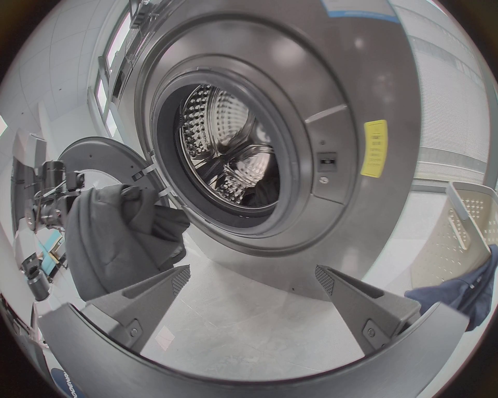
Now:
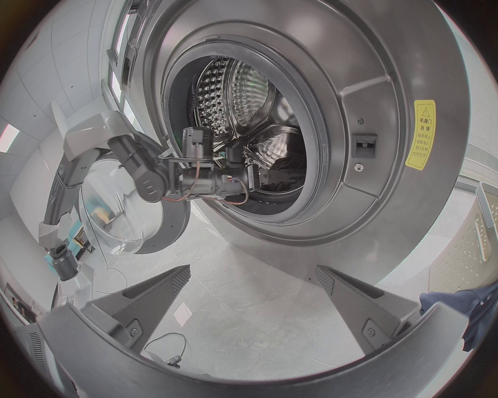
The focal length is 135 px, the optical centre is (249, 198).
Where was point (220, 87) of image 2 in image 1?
[204, 108]
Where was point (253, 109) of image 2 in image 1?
[234, 130]
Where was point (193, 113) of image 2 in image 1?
[179, 131]
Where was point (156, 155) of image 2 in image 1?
[140, 170]
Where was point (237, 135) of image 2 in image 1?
[218, 154]
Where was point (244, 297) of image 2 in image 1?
[229, 313]
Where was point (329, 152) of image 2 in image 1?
[299, 169]
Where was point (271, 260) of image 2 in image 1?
[254, 274]
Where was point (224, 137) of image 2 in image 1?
[206, 155]
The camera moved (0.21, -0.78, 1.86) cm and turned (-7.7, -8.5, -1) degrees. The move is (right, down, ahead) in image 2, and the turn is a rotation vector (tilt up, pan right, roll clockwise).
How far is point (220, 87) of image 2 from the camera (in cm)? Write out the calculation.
In image 1: (204, 108)
Lens distortion: too large to triangulate
Estimated depth ~ 38.3 cm
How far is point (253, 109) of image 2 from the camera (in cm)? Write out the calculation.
In image 1: (234, 130)
Lens distortion: too large to triangulate
Estimated depth ~ 41.3 cm
